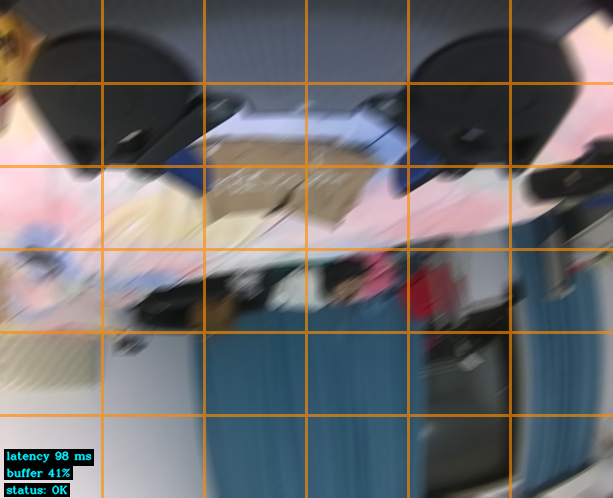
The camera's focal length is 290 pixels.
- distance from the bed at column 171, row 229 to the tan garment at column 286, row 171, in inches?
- 12.4 in
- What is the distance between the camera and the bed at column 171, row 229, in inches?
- 21.9 in
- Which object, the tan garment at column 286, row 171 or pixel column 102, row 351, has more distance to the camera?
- Pixel column 102, row 351
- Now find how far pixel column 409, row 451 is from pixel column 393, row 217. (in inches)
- 62.4 in
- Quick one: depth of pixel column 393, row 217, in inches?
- 23.4 in
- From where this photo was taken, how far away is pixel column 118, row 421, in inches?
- 44.9 in
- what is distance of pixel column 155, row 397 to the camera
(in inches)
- 57.8 in
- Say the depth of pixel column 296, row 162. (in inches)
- 14.4 in
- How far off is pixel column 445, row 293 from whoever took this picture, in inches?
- 52.3 in
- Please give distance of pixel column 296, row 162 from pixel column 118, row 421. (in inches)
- 64.3 in
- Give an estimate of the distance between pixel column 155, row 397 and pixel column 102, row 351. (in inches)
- 18.9 in
